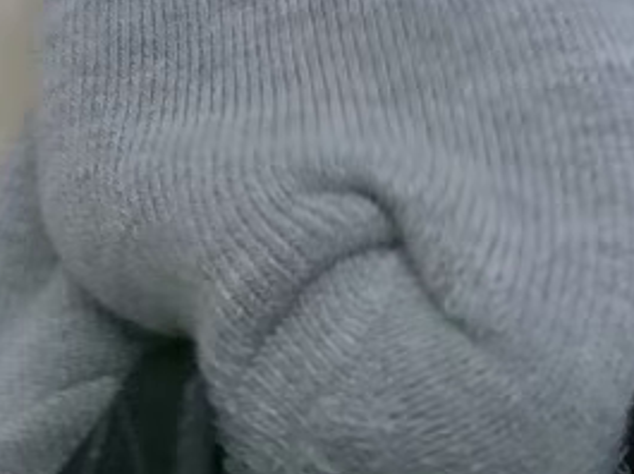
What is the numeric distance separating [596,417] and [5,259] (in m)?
0.07

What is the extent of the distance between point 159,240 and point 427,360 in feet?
0.10

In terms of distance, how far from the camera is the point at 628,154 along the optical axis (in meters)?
0.09

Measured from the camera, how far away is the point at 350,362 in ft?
0.25

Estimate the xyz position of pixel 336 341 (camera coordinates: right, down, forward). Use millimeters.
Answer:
(2, 9, 77)

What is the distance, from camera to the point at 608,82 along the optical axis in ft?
0.29

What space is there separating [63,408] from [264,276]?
0.097 feet

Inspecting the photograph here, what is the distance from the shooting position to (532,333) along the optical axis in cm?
7.5

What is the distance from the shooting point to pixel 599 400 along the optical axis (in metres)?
0.08

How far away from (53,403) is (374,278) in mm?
39

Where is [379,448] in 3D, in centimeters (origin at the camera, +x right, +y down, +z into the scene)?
(0.5, 1.7, 7.4)

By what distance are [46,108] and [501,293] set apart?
0.06m

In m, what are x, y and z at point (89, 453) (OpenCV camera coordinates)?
(-0.017, 0.016, 0.070)

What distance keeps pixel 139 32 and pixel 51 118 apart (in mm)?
15

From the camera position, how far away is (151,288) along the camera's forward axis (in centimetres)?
9.1

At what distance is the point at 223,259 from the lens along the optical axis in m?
0.08

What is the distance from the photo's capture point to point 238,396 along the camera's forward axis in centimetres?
7.8

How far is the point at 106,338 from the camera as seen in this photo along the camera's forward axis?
10.0 centimetres
